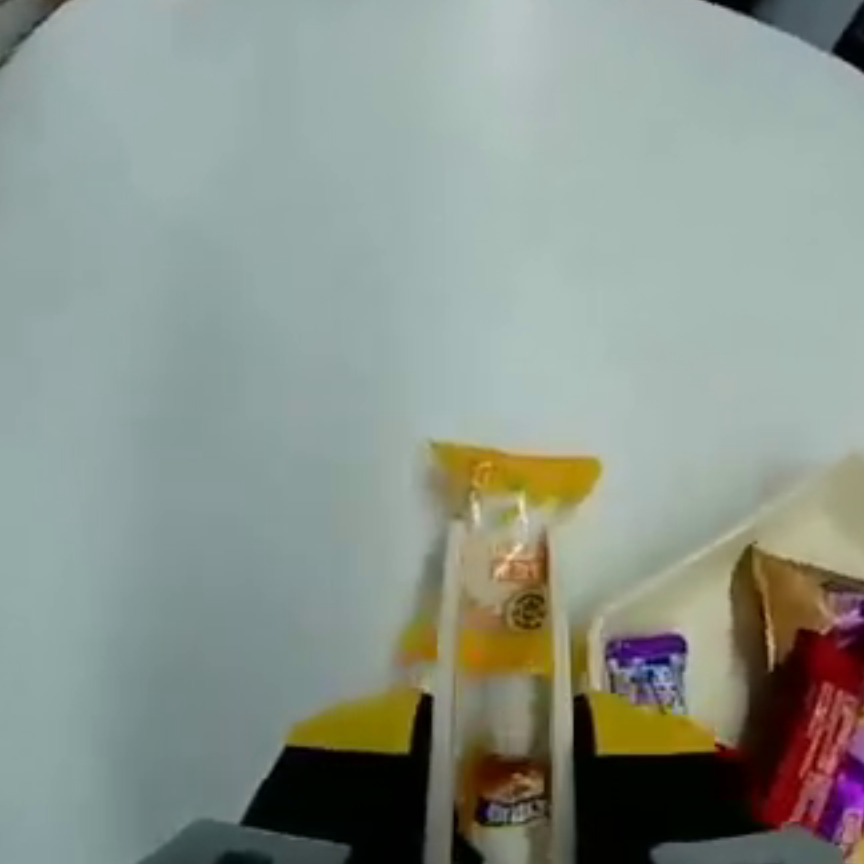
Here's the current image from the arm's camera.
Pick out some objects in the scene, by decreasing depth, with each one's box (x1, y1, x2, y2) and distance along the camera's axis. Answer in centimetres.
1. purple candy package: [605, 632, 688, 715], 14.8 cm
2. brown snack package: [464, 752, 547, 829], 13.6 cm

